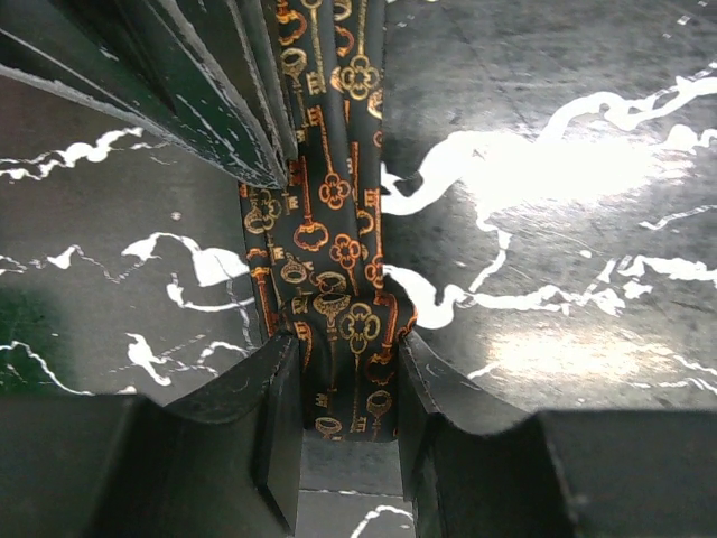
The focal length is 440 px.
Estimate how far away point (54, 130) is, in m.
0.155
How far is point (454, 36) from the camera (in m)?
0.133
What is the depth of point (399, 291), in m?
0.150
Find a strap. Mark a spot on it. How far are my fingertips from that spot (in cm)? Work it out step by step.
Where the fingertips would meet: at (354, 329), depth ~ 14.9 cm
Strap: at (312, 232), depth ~ 14.3 cm
Forward = object depth - fingertip depth = 14.3 - 14.9 = -0.6 cm
Right of the fingertips ~ -1.4 cm
Down from the fingertips ~ -3.3 cm
Total distance = sqrt(forward**2 + right**2 + down**2) = sqrt((-0.6)**2 + (-1.4)**2 + (-3.3)**2) = 3.6 cm
